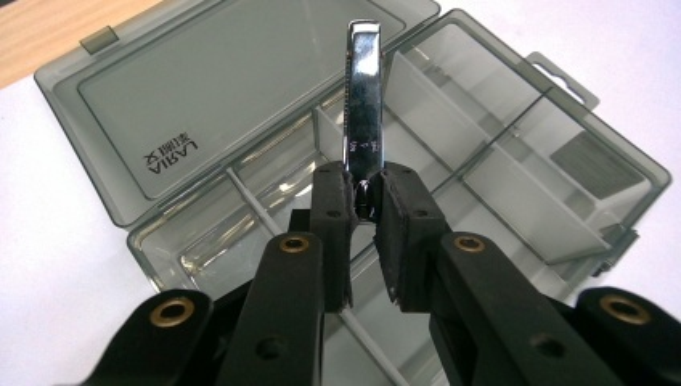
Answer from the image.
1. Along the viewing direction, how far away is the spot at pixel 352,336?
Depth: 16.0 cm.
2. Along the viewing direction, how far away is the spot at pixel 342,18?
Depth: 21.8 cm.
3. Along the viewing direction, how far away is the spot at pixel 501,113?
Depth: 19.9 cm.
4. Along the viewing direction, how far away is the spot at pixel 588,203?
Depth: 18.6 cm.
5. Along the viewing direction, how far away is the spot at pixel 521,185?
Depth: 15.4 cm.
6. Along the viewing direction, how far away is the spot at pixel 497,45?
Depth: 17.8 cm.
